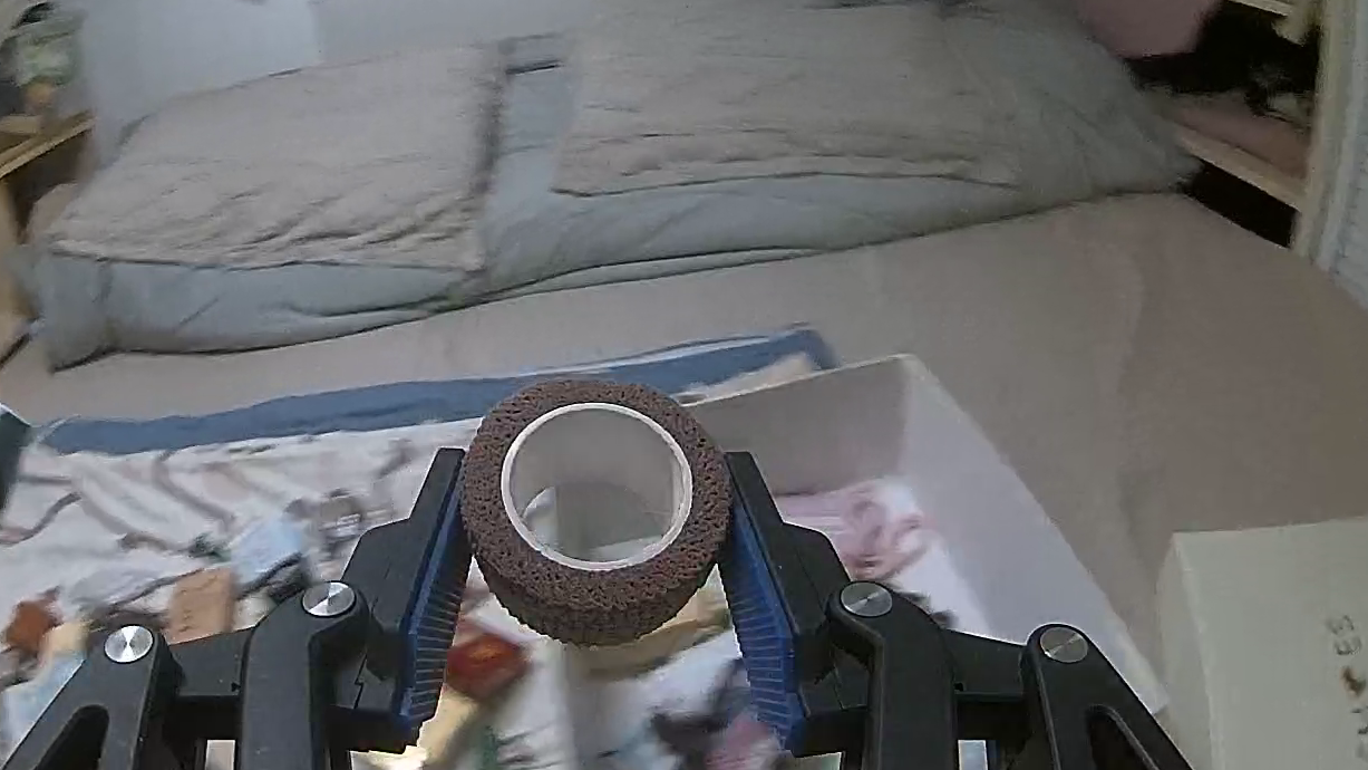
Judged by distance to the camera, the white shoebox at (1001, 570) versus the tape roll at (630, 480) is farther.
Measured against the tape roll at (630, 480), the white shoebox at (1001, 570) falls to the right in the image.
